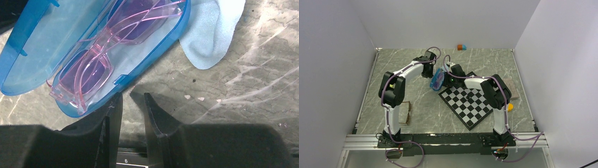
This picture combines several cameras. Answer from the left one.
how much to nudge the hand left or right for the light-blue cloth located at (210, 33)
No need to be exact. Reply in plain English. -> With respect to the gripper tips, the lateral displacement of the light-blue cloth located at (210, 33) is 6 centimeters right.
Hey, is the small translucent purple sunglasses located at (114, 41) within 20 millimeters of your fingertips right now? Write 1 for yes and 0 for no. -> 0
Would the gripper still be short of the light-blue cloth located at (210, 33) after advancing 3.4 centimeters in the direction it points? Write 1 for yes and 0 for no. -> 0
